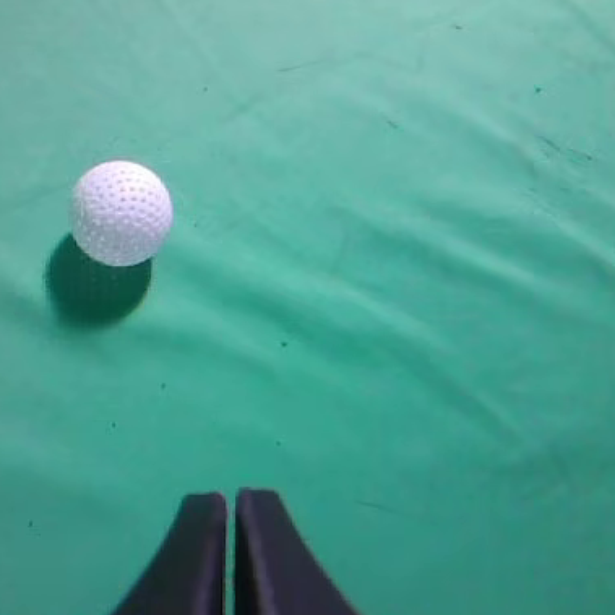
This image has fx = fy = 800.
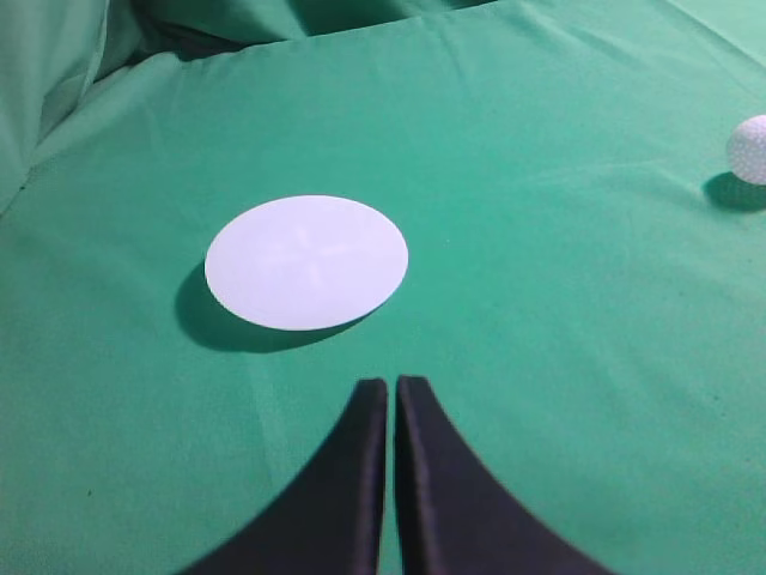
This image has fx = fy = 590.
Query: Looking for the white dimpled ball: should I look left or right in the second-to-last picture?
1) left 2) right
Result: 1
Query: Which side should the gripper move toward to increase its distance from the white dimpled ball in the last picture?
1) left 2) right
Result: 1
